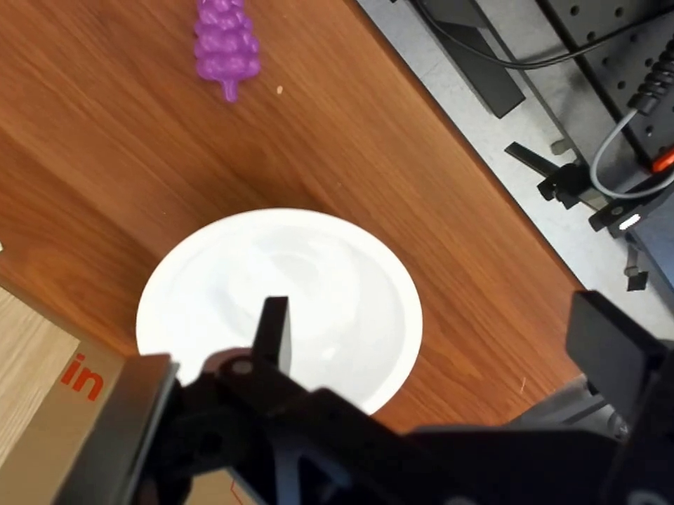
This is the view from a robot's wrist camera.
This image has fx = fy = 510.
distance camera to the spot at pixel (367, 219) (mm)	416
the spot at pixel (411, 388) observed depth (mm)	503
viewer distance to the spot at pixel (70, 354) (mm)	446
the spot at pixel (272, 56) or the spot at pixel (19, 254) nearer camera	spot at pixel (272, 56)
the spot at pixel (402, 205) depth (from camera) (mm)	412
the spot at pixel (335, 111) camera depth (mm)	375
